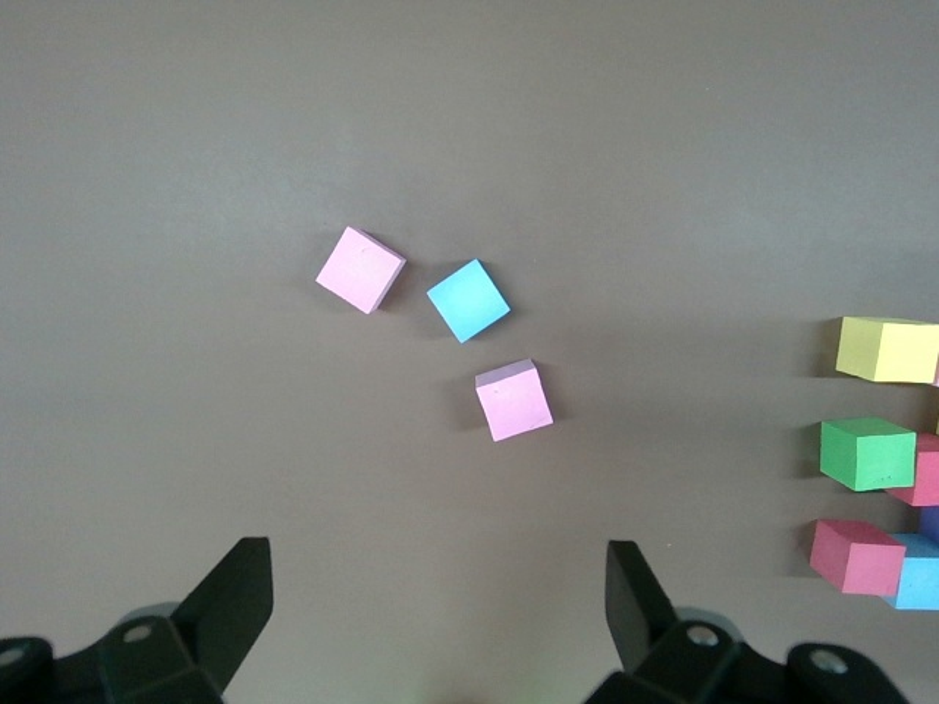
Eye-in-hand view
Query: Compute the left/right, up/down and forward/back components of the move to the pink block at pixel column 360, row 272, in the hand frame. Report lengths in millimeters. Reply in plain English.
Result: To bring the fingertips to the pink block at pixel column 360, row 272, the gripper must move 100 millimeters to the left, 111 millimeters up and 396 millimeters forward.
